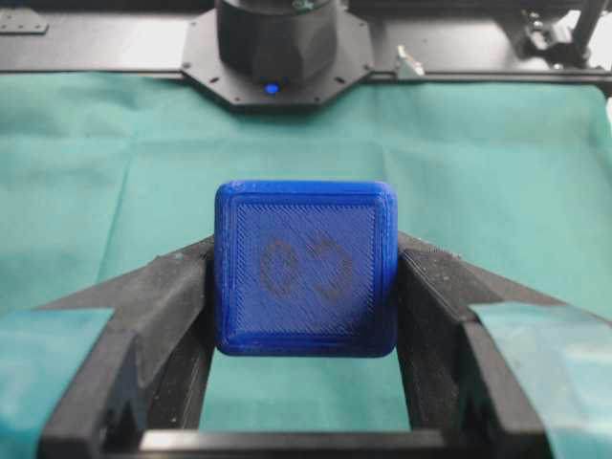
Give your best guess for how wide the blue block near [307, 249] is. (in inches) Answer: 1.7 inches
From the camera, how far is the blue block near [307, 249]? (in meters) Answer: 0.141 meters
